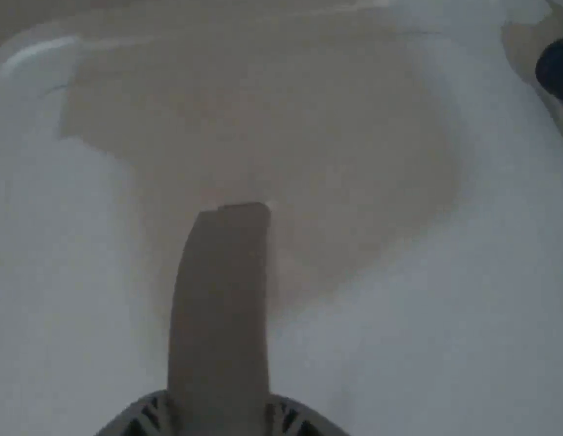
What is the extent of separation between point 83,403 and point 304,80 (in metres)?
0.160

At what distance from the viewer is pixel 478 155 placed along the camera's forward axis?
18.6 centimetres

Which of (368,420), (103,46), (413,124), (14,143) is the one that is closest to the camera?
(368,420)

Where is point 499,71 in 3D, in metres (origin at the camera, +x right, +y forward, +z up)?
(0.093, 0.207, 0.063)

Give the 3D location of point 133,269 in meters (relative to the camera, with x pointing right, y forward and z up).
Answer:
(-0.055, 0.174, -0.018)

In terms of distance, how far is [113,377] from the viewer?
15.3 centimetres

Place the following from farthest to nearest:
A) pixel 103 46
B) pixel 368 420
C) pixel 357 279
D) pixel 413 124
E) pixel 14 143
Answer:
pixel 103 46
pixel 14 143
pixel 413 124
pixel 357 279
pixel 368 420

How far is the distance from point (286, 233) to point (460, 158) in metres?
0.073

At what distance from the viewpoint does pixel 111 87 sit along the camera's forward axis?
22.7 centimetres

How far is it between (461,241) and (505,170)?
36mm

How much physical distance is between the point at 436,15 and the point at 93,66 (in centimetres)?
17.0

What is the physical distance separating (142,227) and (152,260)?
0.016 meters

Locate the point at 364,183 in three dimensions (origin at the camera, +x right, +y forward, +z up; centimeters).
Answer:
(3.2, 18.3, 1.4)

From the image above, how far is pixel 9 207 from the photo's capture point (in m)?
0.197

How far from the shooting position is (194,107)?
0.700 feet

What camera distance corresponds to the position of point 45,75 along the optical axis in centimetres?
23.9

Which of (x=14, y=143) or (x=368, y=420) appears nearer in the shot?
(x=368, y=420)

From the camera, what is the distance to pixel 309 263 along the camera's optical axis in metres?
0.168

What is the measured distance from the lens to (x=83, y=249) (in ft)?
0.593

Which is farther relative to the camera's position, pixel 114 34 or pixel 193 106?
pixel 114 34

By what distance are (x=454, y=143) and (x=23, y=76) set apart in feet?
0.703

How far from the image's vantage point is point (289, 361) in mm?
150

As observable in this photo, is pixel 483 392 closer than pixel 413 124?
Yes
